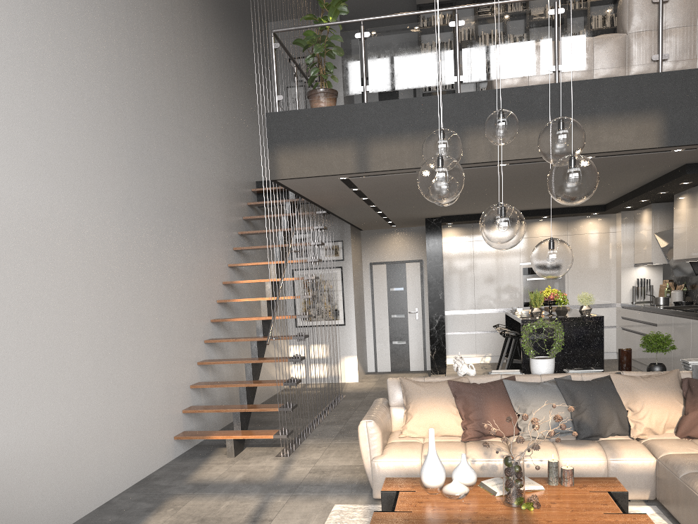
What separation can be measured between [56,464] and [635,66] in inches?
221

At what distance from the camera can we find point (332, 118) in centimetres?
586

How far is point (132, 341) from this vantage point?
17.9 feet

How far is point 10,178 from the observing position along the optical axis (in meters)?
4.18

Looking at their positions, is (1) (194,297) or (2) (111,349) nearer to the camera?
(2) (111,349)

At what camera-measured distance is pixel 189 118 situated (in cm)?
721

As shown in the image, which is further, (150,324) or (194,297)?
(194,297)

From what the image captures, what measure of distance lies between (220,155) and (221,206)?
646 mm

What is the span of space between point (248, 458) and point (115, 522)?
68.5 inches

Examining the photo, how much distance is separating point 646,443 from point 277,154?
3983 mm

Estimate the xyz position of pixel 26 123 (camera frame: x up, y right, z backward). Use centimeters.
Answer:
(92, -220, -442)

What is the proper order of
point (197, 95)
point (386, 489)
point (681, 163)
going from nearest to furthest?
point (386, 489) < point (681, 163) < point (197, 95)

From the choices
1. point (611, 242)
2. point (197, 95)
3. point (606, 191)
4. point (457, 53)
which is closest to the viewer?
point (457, 53)

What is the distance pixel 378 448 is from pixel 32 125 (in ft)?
11.0

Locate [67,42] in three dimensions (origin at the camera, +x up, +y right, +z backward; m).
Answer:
(1.63, -2.14, -5.02)

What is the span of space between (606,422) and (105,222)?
432 centimetres

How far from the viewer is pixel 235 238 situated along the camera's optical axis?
8368 millimetres

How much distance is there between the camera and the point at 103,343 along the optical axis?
4999mm

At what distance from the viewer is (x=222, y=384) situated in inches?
254

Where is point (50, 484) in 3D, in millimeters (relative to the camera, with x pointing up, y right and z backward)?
(-1545, -2095, -4136)

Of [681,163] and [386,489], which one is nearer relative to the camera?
[386,489]

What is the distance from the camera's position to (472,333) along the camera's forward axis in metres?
10.2

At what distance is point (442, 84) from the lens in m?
5.78
